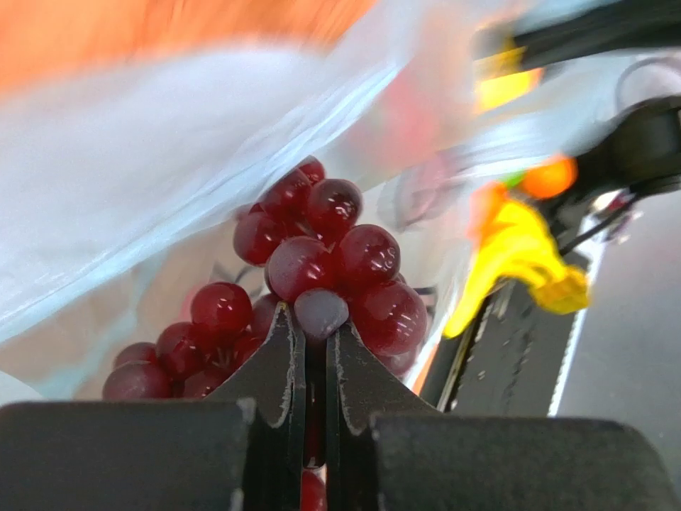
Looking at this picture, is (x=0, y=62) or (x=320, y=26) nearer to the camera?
(x=0, y=62)

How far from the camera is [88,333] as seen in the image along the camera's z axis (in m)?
0.322

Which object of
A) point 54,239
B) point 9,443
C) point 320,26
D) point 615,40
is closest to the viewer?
point 9,443

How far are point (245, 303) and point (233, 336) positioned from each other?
1.1cm

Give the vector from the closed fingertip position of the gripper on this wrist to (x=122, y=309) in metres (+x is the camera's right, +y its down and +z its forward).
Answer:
(-0.155, 0.019, 0.185)

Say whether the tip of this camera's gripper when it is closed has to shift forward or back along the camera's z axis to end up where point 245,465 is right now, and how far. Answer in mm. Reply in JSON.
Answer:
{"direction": "back", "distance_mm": 117}

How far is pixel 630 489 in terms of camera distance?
0.030m

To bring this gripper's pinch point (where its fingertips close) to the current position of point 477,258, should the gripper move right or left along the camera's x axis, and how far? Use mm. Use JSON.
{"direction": "right", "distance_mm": 120}

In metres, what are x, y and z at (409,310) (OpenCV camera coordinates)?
(0.019, 0.015, 0.130)

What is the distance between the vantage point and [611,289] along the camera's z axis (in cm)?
56.8

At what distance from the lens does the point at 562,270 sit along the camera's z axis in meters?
0.441

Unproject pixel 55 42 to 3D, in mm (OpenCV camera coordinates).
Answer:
(-218, -163, 341)

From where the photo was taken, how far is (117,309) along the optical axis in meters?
0.332

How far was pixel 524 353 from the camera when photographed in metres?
0.494

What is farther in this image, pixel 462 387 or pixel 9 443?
pixel 462 387

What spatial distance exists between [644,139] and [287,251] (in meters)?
0.430

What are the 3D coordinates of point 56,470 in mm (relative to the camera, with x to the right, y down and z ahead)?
(-19, 14, 29)

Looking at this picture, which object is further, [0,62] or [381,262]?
[0,62]

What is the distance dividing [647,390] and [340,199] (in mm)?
590

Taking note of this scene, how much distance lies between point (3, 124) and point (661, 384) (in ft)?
2.425

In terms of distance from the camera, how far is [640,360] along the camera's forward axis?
57.4cm

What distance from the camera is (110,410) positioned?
32mm

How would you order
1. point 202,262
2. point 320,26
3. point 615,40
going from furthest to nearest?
point 320,26 > point 202,262 > point 615,40

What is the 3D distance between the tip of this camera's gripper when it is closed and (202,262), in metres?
0.237

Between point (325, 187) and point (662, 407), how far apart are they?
0.621 meters

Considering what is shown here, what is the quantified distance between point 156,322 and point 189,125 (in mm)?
162

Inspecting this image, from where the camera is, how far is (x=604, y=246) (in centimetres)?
57.4
